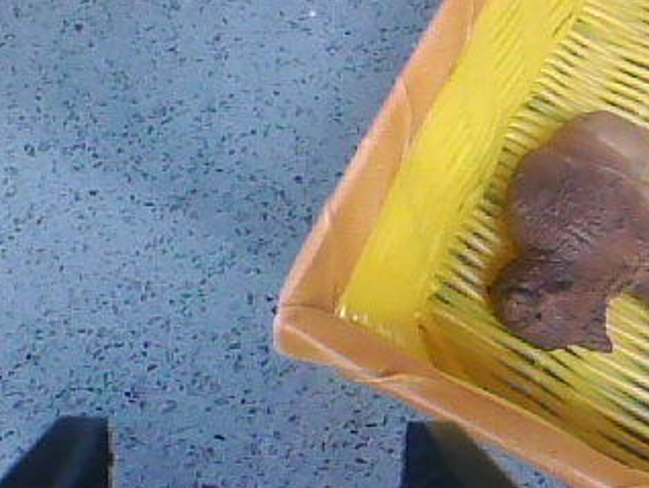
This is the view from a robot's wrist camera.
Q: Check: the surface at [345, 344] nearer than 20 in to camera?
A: Yes.
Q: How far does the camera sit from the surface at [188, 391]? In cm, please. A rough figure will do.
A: Approximately 30 cm.
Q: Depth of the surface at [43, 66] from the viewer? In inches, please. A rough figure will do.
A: Approximately 14 in.
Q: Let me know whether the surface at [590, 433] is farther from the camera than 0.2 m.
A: Yes.
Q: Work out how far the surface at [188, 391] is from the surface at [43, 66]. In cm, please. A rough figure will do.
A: Approximately 13 cm.
